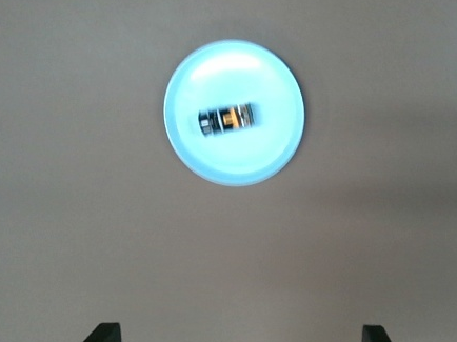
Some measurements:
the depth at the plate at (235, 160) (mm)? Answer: About 566mm from the camera.
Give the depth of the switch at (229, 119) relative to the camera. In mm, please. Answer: The depth is 519mm.
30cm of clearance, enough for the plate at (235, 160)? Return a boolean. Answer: true
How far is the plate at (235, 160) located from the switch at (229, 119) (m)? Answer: Around 0.067m.
